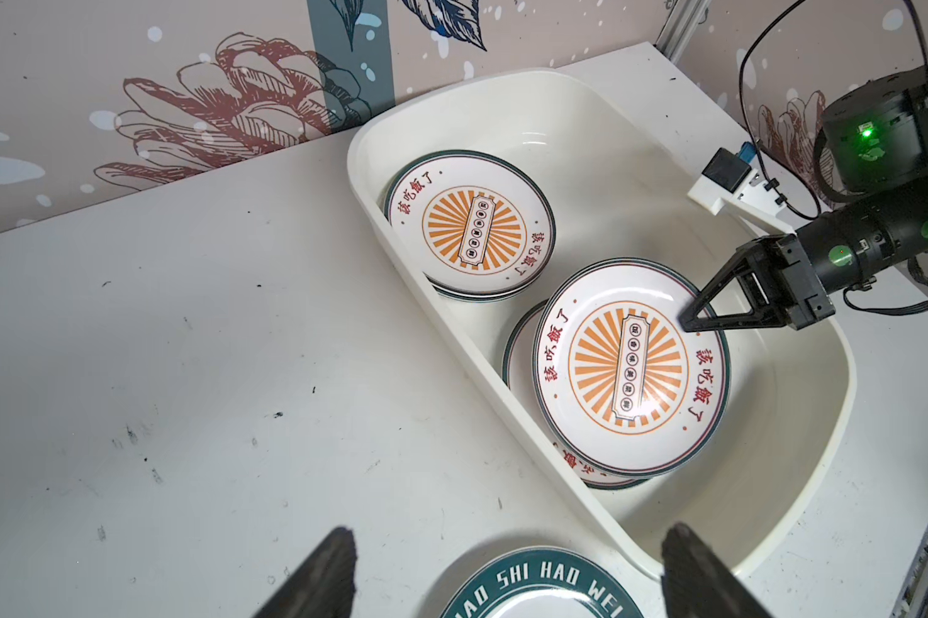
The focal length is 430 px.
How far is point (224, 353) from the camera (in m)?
0.355
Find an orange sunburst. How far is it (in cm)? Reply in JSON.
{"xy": [450, 217], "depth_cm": 45.3}
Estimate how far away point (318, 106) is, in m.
0.479
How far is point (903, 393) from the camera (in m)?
0.515
